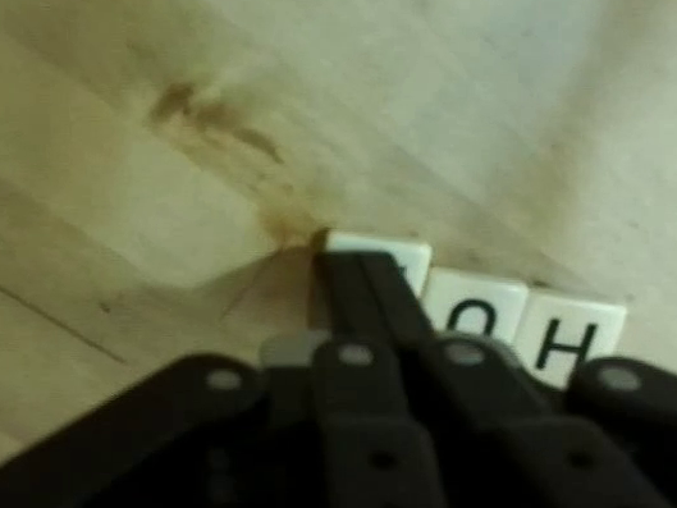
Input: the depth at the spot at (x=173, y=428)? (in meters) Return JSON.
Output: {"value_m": 0.109}
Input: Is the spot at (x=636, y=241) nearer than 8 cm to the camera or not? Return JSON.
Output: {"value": false}
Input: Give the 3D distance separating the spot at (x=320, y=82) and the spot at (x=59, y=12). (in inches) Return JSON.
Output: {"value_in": 1.8}
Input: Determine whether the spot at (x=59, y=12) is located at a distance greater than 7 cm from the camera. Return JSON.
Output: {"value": true}
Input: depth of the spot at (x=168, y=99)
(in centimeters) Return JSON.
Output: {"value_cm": 15.9}
